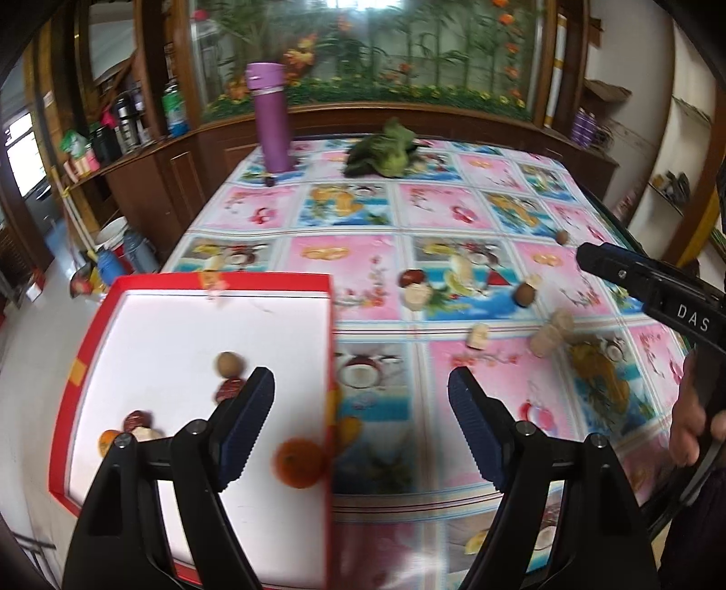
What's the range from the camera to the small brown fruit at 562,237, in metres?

Roughly 0.325 metres from the viewpoint.

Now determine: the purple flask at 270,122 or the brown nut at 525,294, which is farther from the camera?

The purple flask is the more distant one.

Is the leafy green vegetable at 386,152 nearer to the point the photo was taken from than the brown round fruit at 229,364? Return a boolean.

False

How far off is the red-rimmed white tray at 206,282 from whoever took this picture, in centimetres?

Approximately 23.9 centimetres.

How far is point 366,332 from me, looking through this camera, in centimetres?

It's 24.5 centimetres away.

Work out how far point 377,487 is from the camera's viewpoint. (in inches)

Estimated at 6.2 inches.

